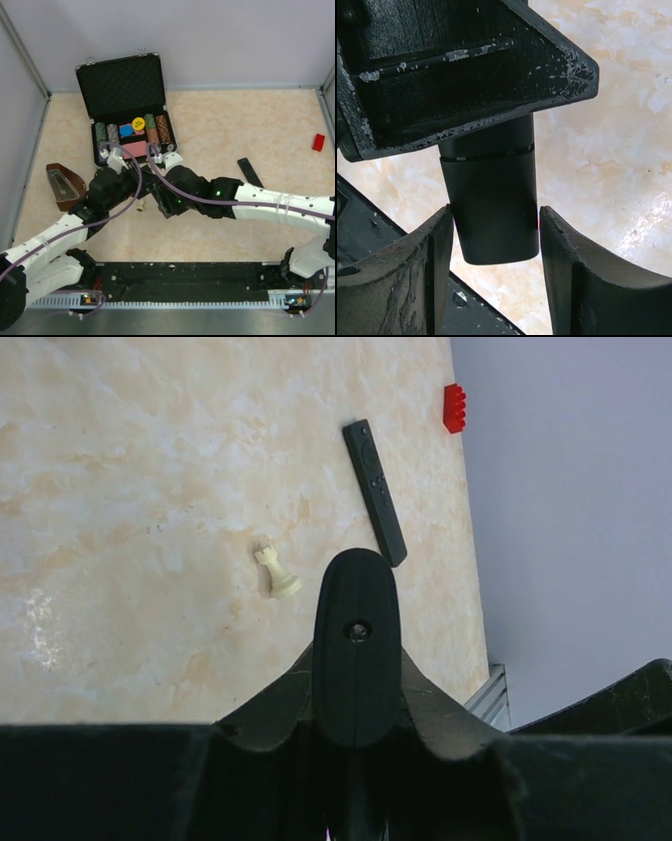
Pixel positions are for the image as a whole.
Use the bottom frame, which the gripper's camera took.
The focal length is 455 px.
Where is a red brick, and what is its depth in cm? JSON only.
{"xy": [452, 409], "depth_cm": 66.4}
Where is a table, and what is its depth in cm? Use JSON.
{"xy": [91, 495], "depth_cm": 23.2}
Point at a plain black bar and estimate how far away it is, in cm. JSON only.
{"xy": [376, 495], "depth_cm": 45.7}
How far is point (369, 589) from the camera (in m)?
0.09
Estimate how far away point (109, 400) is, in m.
0.24
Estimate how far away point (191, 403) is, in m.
0.29
